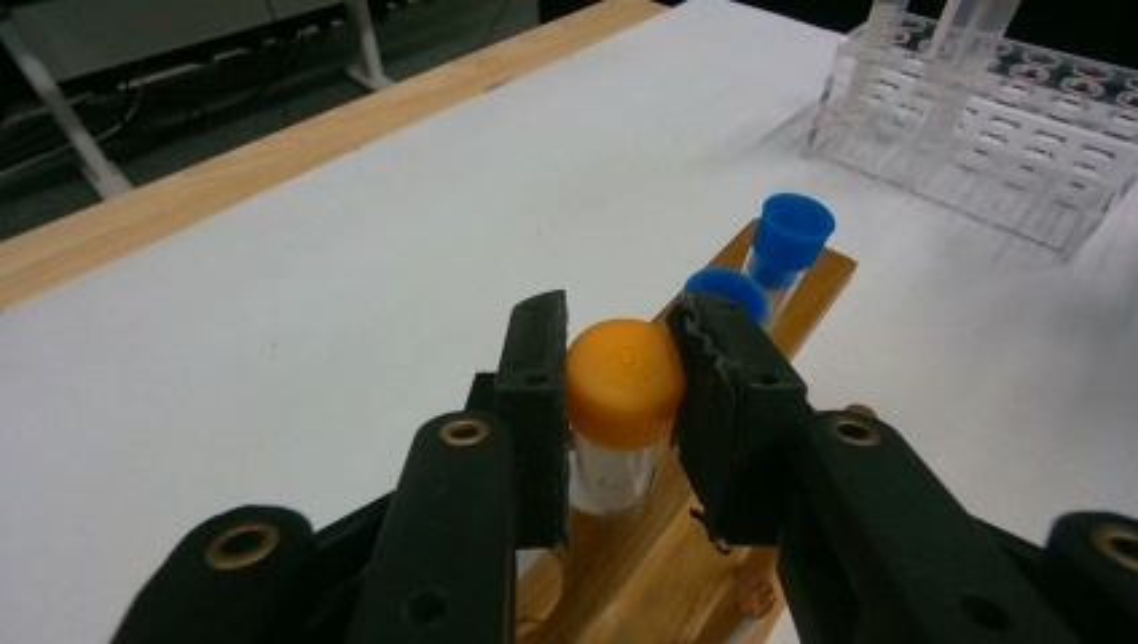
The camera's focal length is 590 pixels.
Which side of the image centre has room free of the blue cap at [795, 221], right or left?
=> left
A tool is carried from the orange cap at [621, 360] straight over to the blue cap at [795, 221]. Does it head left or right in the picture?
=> right
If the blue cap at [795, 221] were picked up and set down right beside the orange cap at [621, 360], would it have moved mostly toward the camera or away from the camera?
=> toward the camera
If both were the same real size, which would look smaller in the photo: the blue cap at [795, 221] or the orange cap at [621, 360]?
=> the blue cap
